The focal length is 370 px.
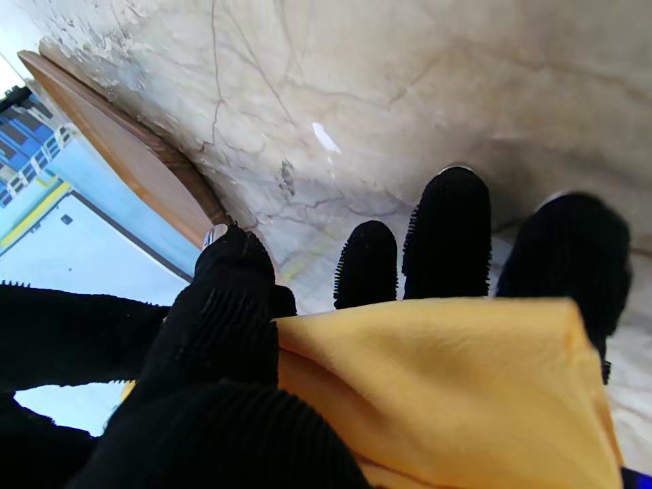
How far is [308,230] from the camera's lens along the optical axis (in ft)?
0.633

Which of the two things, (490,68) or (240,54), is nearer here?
(490,68)

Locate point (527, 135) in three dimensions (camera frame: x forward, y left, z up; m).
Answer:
(0.071, -0.039, 0.021)

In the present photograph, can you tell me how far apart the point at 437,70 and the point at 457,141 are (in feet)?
0.053

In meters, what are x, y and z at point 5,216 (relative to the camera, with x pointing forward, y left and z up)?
(0.747, 0.646, 0.057)

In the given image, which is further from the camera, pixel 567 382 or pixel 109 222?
pixel 109 222

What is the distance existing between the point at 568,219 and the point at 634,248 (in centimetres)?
1.6

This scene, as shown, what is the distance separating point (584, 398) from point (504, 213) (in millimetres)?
44

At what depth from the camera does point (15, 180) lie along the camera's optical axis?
76.7cm

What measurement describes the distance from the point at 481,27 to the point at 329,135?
6.1 centimetres

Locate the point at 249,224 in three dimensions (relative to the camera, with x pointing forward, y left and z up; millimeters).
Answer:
(268, 55, 14)

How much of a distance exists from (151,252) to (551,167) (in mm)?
671

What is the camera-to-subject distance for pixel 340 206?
0.147 metres

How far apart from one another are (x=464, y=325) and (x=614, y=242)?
0.103 feet

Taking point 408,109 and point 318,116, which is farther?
point 318,116

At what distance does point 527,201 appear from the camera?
0.270 feet

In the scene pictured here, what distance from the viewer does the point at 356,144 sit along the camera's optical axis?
0.112m

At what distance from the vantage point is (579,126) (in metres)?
0.063

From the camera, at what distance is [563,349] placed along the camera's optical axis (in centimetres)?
6.0

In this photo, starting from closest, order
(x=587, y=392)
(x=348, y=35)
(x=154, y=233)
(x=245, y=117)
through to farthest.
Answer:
(x=587, y=392)
(x=348, y=35)
(x=245, y=117)
(x=154, y=233)

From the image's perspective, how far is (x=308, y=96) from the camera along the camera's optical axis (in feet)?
0.367

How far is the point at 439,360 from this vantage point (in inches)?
2.72

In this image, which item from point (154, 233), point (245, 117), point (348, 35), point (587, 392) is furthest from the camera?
point (154, 233)
